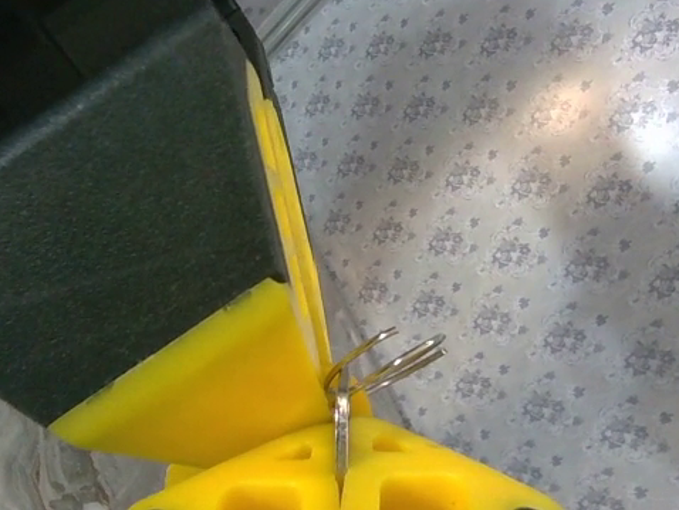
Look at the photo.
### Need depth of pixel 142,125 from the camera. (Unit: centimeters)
6.3 cm or so.

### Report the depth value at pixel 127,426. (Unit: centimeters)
7.0 cm, roughly.

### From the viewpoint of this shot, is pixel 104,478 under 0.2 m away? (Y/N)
N

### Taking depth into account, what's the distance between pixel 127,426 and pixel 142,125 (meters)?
About 0.037 m, straight-line.

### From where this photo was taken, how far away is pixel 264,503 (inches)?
That's 2.9 in.

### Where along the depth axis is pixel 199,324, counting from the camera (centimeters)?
Roughly 6.6 cm from the viewpoint.

